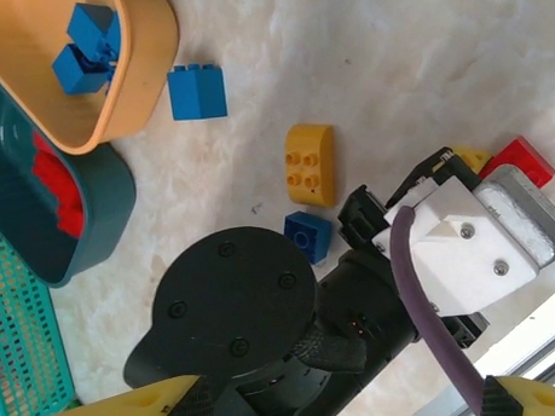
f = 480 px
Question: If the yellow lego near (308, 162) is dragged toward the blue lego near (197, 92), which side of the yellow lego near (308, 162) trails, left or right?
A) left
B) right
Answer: B

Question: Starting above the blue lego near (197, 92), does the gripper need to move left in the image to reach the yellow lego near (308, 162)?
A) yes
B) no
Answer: B

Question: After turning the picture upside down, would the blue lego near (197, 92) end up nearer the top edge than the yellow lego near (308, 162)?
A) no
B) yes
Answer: A

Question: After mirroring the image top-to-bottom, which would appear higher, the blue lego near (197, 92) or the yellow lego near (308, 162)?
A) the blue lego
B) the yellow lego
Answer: B

